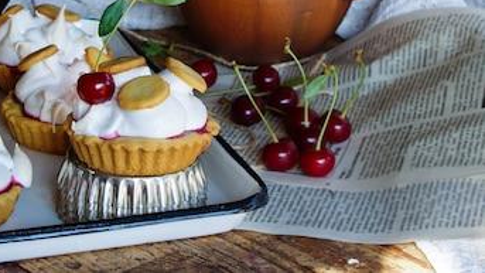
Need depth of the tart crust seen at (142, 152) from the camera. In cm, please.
104.0

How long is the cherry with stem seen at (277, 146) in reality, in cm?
6.9

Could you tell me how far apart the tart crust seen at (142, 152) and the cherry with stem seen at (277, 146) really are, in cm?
13.0

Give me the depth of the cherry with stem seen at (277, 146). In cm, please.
113.9

